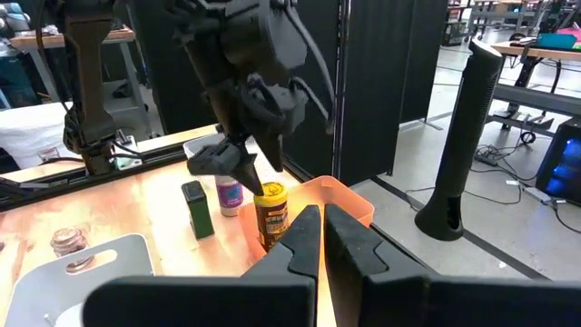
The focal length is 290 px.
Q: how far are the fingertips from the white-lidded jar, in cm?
41.9 centimetres
